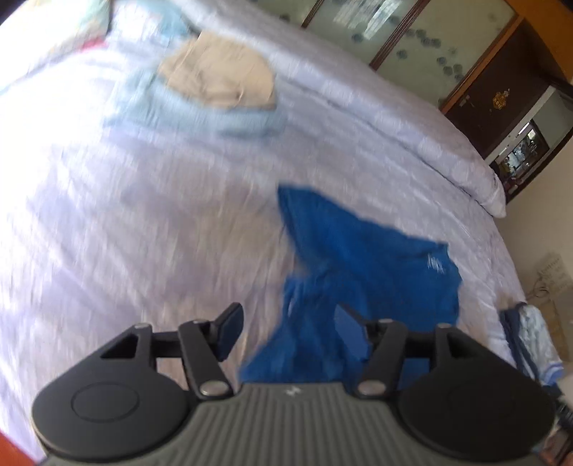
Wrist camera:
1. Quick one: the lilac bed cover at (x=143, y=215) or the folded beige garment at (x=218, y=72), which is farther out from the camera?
The folded beige garment
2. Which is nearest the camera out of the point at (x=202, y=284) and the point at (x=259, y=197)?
The point at (x=202, y=284)
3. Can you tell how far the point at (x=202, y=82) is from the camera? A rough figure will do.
Around 14 inches
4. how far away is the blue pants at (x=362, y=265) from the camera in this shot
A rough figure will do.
Around 13 inches
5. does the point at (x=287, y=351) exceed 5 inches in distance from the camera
Yes
